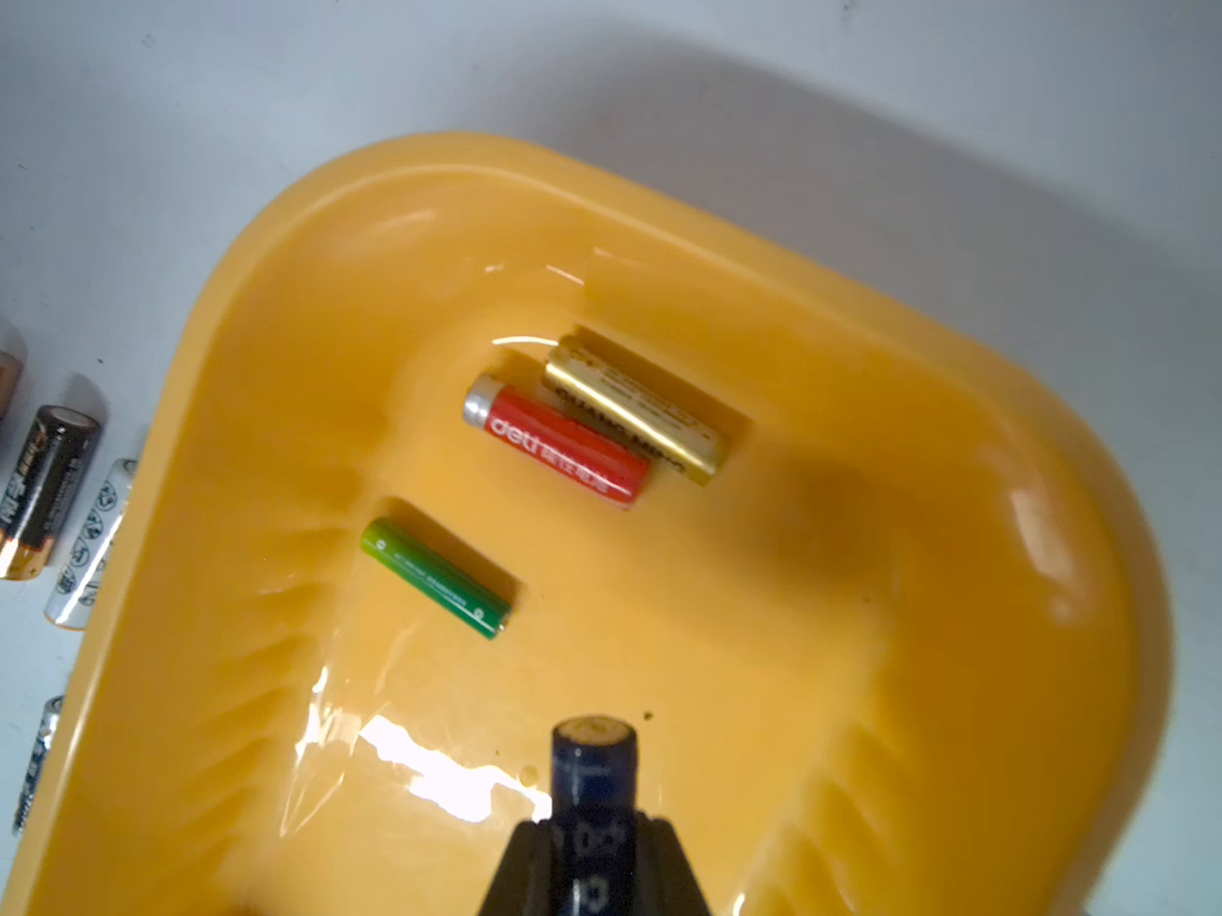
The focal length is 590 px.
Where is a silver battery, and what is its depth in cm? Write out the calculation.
Location: (76, 588)
Endpoints: (62, 627), (121, 459)
Span in pixels = √((121 − 62)² + (627 − 459)²) = 178 px
True span ≈ 5.4 cm
Depth = focal length × true span ÷ span in pixels = 590 × 5.4 ÷ 178 = 17.9 cm
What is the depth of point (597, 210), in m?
0.092
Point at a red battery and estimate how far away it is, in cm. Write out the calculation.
Location: (499, 410)
Endpoints: (468, 393), (641, 487)
Span in pixels = √((641 − 468)² + (487 − 393)²) = 197 px
True span ≈ 4.7 cm
Depth = focal length × true span ÷ span in pixels = 590 × 4.7 ÷ 197 = 14.1 cm
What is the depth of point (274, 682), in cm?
15.6
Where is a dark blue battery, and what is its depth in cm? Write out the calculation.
Location: (592, 783)
Endpoints: (555, 879), (633, 879)
Span in pixels = 633 − 555 = 78 px
True span ≈ 1.1 cm
Depth = focal length × true span ÷ span in pixels = 590 × 1.1 ÷ 78 = 8.3 cm
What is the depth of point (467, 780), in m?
0.165
